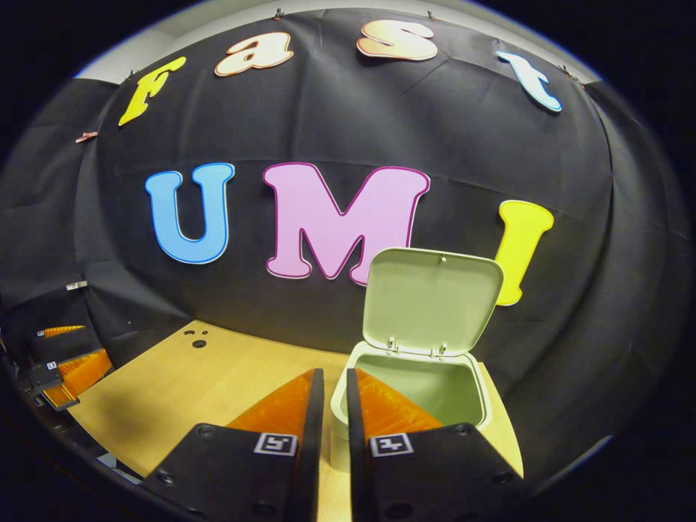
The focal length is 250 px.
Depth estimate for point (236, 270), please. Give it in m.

Around 0.590 m.

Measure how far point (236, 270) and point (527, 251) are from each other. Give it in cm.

Around 73.7 cm.

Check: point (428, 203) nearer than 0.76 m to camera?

Yes.

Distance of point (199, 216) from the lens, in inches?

Around 20.6 in.

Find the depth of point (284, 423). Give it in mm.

Around 75 mm.

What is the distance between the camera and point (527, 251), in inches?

Around 17.9 in.

